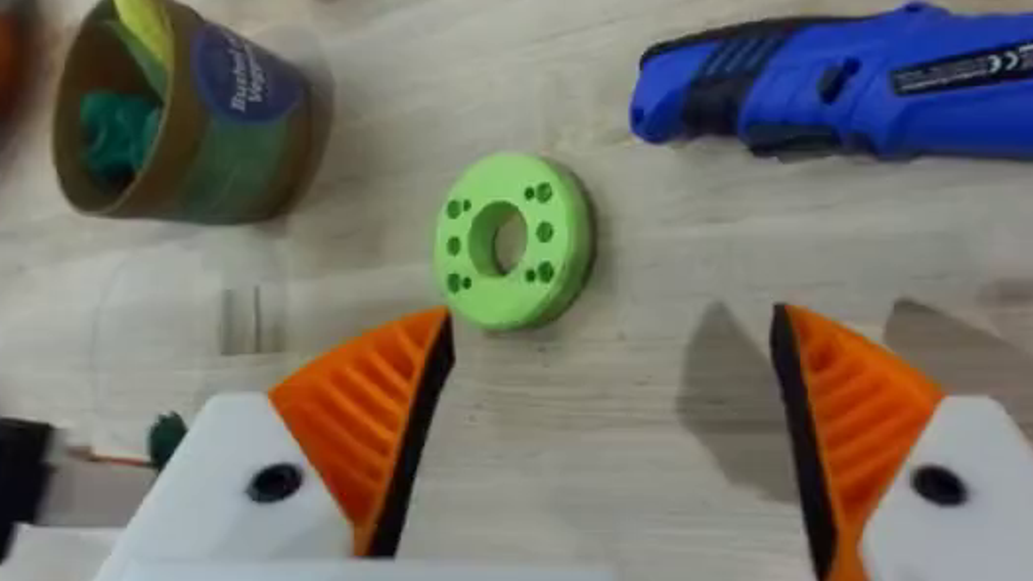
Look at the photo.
From this photo, how wide is the bucket? about 161 millimetres
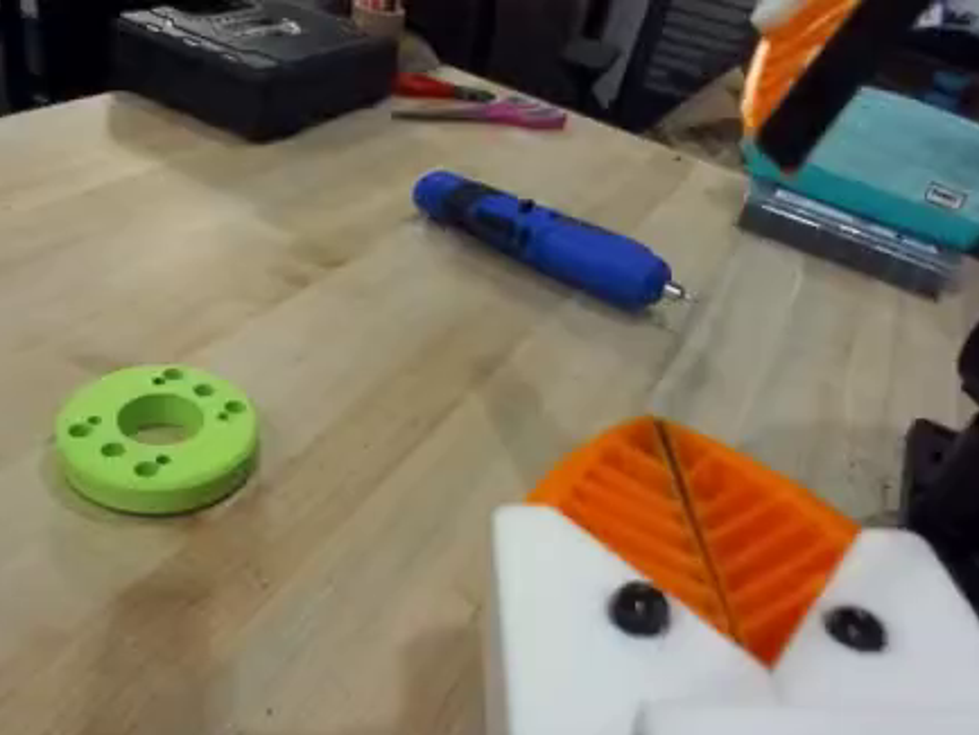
From this photo, how wide is the blue screwdriver? about 46 millimetres
